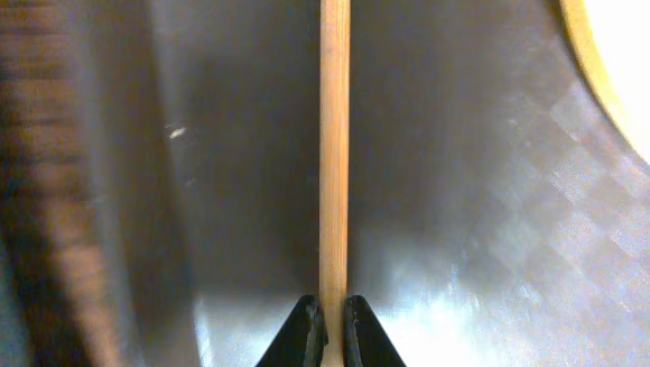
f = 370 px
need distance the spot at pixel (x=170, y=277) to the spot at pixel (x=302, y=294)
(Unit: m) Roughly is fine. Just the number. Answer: 0.04
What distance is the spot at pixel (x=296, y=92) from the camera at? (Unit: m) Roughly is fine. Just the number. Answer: 0.09
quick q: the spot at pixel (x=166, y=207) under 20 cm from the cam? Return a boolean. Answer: True
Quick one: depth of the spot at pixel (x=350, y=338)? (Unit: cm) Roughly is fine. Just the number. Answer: 7
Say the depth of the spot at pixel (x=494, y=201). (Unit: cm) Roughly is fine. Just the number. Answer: 10
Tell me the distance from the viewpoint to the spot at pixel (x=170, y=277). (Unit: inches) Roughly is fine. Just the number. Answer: 4
